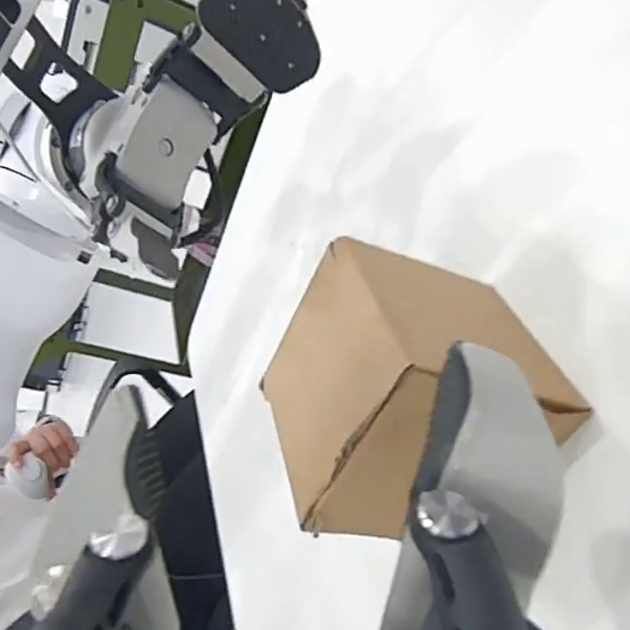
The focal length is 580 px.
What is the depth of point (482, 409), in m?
0.094
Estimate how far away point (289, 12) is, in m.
0.241
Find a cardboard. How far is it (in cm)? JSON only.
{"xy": [349, 384], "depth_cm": 19.8}
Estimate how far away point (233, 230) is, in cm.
64.2
